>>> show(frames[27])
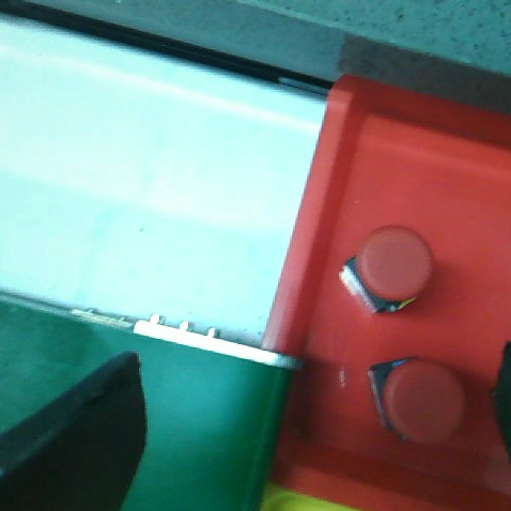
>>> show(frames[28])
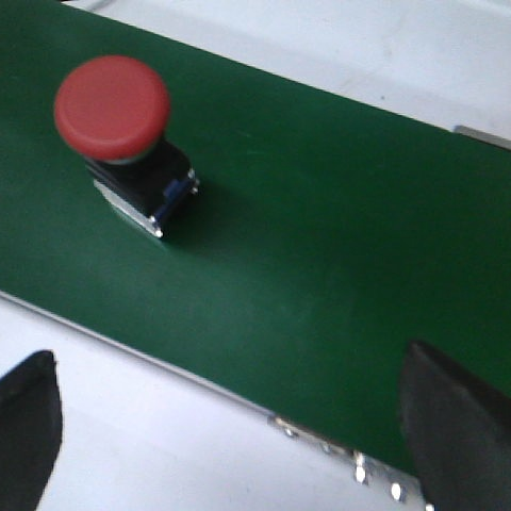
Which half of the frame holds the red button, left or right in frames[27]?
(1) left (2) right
2

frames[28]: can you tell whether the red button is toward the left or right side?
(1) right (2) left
2

